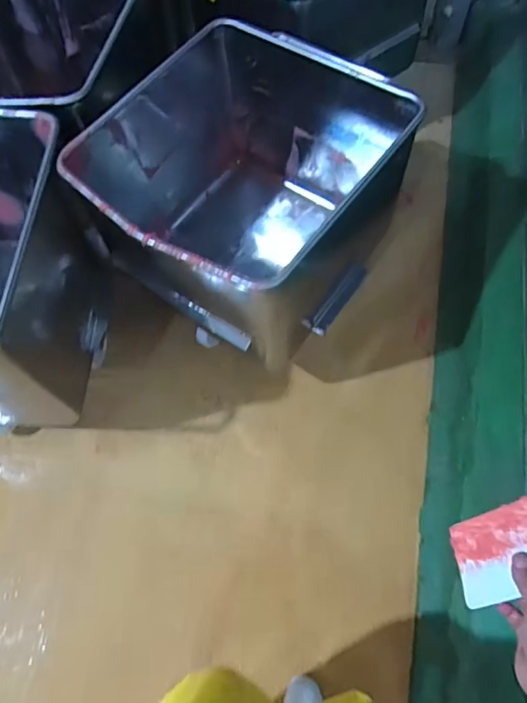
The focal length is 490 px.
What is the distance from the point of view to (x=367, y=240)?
136.1 centimetres

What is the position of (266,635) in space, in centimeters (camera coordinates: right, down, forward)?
(0.8, 79.4, 135.4)

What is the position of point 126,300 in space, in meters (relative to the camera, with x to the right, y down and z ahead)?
(-0.445, -0.166, 1.575)

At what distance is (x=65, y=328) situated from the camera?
1281 mm

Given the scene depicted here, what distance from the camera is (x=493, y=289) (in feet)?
4.998

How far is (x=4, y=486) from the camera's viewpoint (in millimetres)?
1501

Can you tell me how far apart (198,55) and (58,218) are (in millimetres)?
610

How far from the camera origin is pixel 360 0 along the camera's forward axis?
1790mm

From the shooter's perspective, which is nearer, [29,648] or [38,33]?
[29,648]

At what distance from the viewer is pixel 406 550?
141.6 cm

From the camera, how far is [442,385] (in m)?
1.550

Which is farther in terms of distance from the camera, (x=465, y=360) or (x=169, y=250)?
(x=465, y=360)

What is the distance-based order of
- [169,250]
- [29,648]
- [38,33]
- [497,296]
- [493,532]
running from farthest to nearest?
1. [38,33]
2. [497,296]
3. [29,648]
4. [169,250]
5. [493,532]

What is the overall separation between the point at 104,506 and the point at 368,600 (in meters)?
0.829

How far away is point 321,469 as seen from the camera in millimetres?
1535

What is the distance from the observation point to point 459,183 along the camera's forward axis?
201.5 centimetres

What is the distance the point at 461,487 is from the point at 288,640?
642 millimetres

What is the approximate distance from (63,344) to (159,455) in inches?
18.88

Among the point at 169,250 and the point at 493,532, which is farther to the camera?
the point at 169,250

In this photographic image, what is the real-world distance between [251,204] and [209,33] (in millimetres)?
618

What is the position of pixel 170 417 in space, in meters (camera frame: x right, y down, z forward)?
(-0.301, 0.216, 1.577)

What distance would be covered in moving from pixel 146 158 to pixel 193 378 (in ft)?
2.251

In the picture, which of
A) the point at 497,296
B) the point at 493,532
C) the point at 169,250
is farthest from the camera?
the point at 497,296
